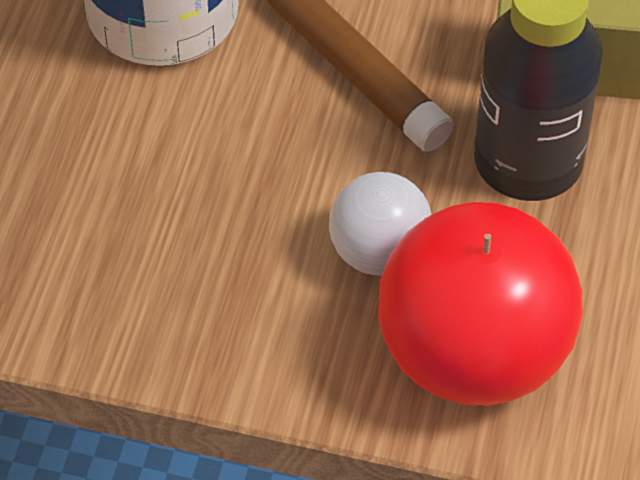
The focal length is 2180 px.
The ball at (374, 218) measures 4 cm across.
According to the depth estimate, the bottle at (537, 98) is 88 cm from the camera.
